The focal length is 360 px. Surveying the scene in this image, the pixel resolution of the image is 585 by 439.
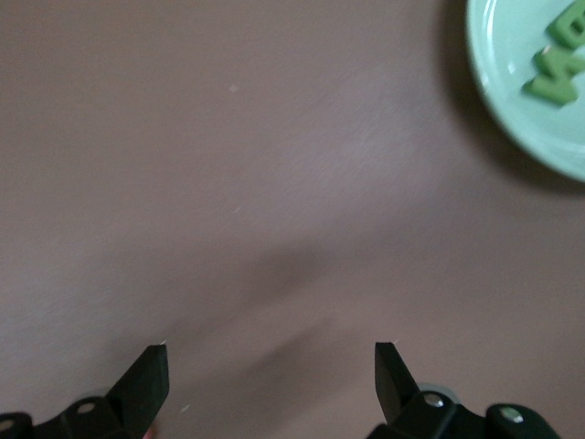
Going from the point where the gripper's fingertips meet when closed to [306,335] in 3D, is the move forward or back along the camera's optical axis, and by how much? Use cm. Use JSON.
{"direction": "forward", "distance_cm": 6.0}

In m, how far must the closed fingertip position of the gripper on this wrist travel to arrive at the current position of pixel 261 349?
0.06

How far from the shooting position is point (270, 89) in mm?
221

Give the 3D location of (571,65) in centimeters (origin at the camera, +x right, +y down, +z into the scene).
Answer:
(17.9, -10.1, 22.7)

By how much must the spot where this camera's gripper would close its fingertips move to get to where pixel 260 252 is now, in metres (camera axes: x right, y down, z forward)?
(-0.011, -0.040, 0.058)

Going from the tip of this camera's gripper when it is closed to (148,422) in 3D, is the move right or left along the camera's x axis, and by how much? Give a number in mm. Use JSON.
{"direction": "left", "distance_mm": 43}

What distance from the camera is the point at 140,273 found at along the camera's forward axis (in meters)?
0.22

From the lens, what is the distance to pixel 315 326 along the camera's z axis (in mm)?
224

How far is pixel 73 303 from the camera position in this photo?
213 millimetres

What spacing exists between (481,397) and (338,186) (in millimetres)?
169

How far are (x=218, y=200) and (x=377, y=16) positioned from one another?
15.5 centimetres

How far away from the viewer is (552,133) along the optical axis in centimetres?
22.7

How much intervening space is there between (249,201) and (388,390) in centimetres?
13.5

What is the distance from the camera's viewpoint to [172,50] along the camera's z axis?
8.52 inches

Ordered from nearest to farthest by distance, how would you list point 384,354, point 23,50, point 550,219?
1. point 384,354
2. point 23,50
3. point 550,219

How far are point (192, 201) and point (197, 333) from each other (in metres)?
0.08

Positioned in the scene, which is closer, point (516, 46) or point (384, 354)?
point (384, 354)

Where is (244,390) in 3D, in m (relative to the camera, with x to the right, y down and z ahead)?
(-0.032, 0.107, 0.221)

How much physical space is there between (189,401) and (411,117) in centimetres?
22.8

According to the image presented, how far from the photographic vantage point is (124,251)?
21.5 cm

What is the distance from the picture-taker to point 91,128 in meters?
0.21

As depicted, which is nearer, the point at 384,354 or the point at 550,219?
the point at 384,354

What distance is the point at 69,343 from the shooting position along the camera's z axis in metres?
0.21

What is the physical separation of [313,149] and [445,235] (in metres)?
0.10

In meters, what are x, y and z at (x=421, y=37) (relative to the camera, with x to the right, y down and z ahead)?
(0.082, -0.119, 0.226)

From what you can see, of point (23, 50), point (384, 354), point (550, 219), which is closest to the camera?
point (384, 354)

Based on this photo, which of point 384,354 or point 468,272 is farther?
point 468,272
